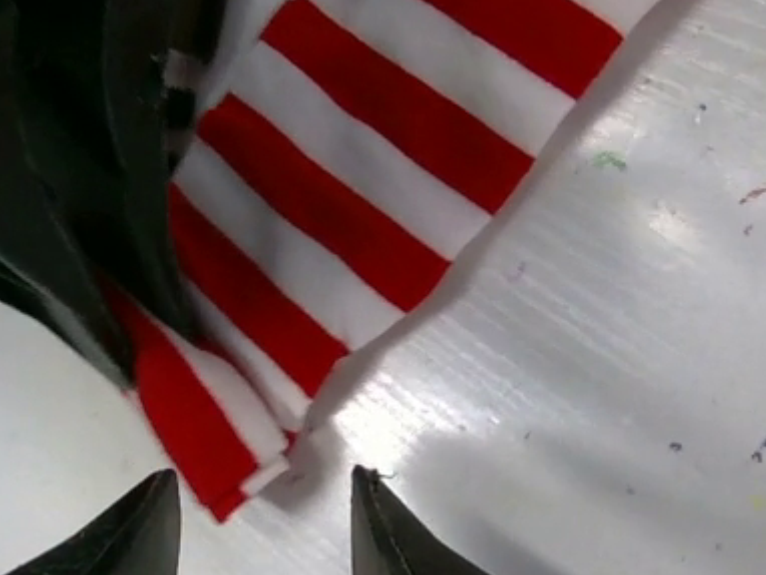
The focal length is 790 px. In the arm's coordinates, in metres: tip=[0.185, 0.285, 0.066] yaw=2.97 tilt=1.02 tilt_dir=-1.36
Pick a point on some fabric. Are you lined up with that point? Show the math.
Fabric: pixel (396, 103)
Where the gripper would land if it went straight down: (386, 475)
Error right in the picture ≈ 0.007 m
Error up in the picture ≈ 0.090 m
Picture right, in the arm's axes = (cos(yaw), sin(yaw)) = (cos(2.97), sin(2.97)) = (-0.985, 0.171)
Picture up, in the arm's axes = (-sin(yaw), cos(yaw)) = (-0.171, -0.985)
Move = error right · picture right + error up · picture up = 0.007 · (-0.985, 0.171) + 0.090 · (-0.171, -0.985) = (-0.022, -0.087) m
Goal = tip + move = (0.185, 0.285) + (-0.022, -0.087) = (0.163, 0.198) m
Distance to move = √((-0.022)² + (-0.087)²) = 0.090 m
Lined up (within 0.02 m)? 0.090 ≥ 0.02, so no
